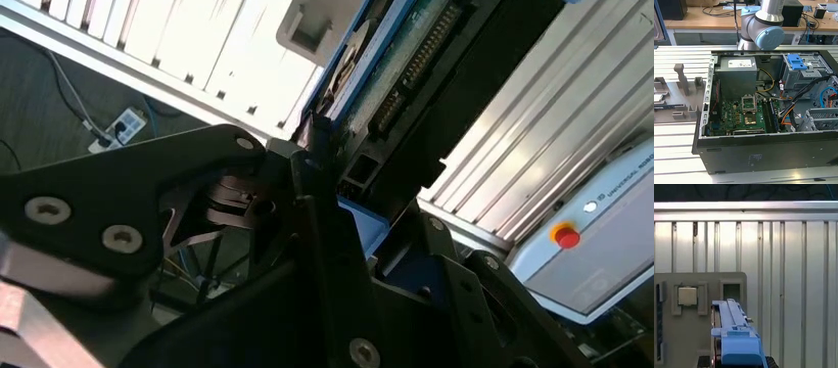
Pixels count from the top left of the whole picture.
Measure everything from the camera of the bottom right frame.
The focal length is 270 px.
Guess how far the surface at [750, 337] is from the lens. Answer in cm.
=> 13.0 cm.
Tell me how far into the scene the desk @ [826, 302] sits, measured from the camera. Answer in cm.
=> 50.6 cm.
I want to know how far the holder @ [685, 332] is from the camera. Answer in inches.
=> 18.9 in.
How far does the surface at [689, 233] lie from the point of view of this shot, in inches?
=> 19.0 in.
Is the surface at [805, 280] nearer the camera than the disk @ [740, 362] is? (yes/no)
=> No.
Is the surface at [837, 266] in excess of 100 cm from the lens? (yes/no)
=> No.
